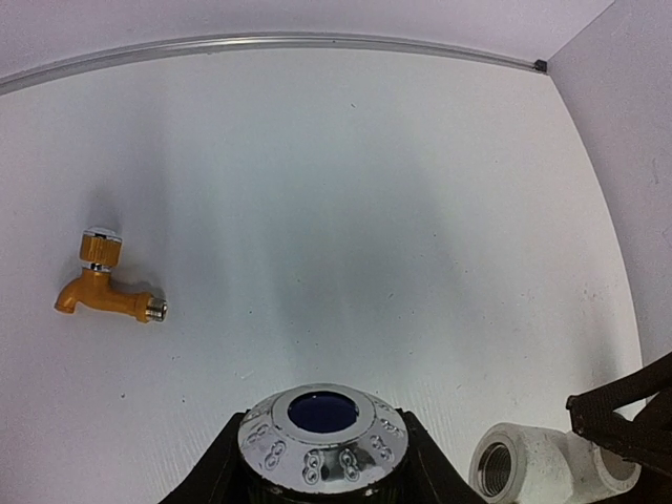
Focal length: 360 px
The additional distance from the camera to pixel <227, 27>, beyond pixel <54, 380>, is 0.151m.
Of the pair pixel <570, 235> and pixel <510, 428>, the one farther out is pixel <570, 235>.
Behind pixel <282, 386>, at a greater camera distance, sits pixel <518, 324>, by 0.084m.
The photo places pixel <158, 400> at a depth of 0.277m.
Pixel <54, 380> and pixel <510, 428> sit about 0.361m from each other.
